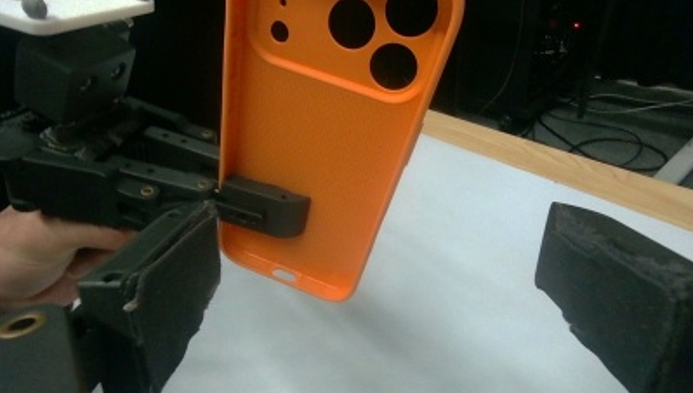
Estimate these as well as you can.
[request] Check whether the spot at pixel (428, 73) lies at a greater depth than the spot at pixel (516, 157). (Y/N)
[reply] N
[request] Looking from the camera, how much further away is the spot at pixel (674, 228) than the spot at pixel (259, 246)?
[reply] I'd say 6.0 inches.
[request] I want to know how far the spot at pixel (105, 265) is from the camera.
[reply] The depth is 2.5 inches.
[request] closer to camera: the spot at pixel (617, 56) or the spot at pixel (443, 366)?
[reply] The spot at pixel (443, 366).
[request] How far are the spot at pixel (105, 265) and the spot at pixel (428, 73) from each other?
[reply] Somewhere around 4.3 inches.
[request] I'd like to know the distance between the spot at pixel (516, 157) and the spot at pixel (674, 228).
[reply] Best guess: 7.4 inches.
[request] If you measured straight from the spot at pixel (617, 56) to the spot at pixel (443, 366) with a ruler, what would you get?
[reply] Somewhere around 86.2 inches.
